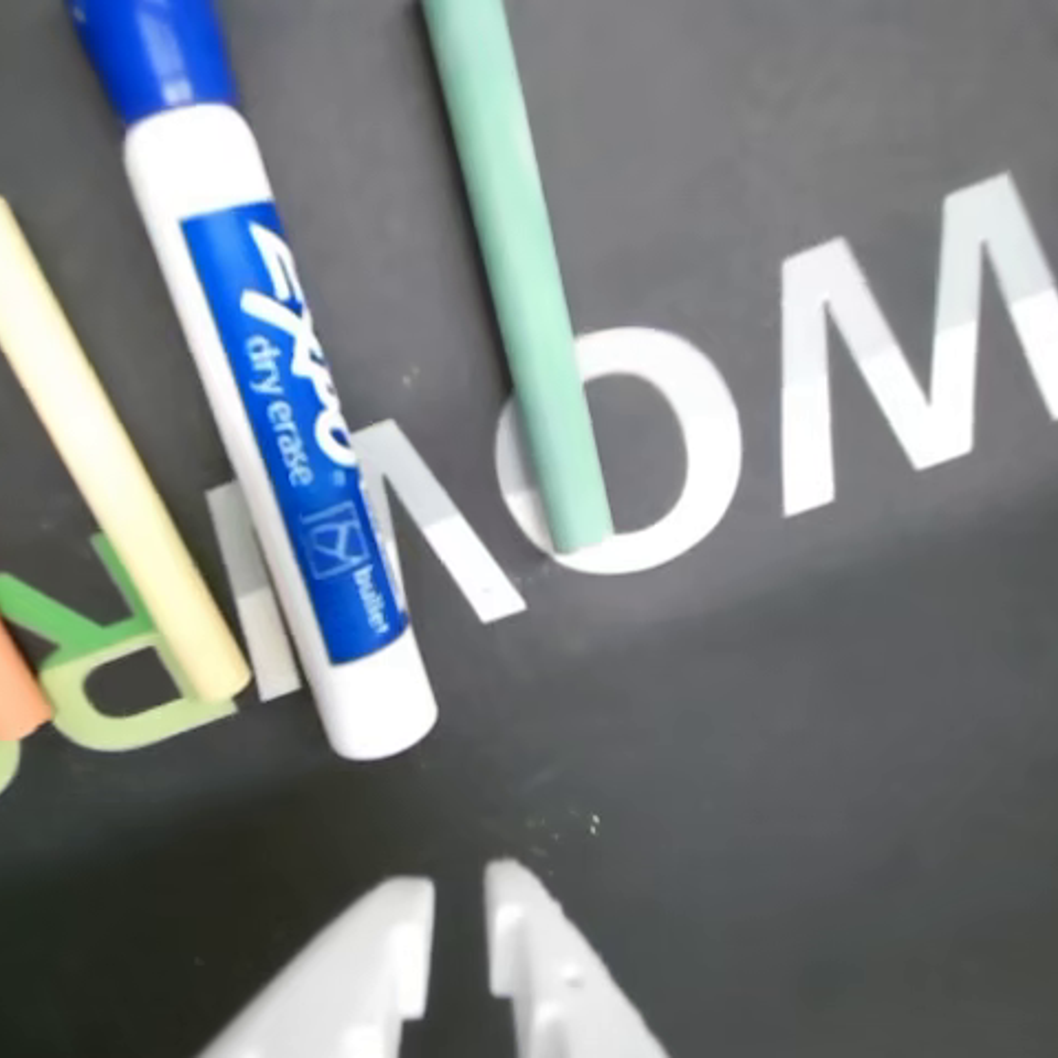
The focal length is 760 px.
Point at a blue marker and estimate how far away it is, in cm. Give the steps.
Position in the image: (278, 419)
Edge pixels: (204, 387), (321, 346)
Size in pixels = sqrt((321 - 204)^2 + (387 - 346)^2) = 124 px
True size: about 1.6 cm
Distance = focal length * true size / size in pixels = 760 * 1.6 / 124 = 9.8 cm
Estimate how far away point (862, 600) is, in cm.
12.9
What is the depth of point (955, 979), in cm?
16.1
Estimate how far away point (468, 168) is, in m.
0.102
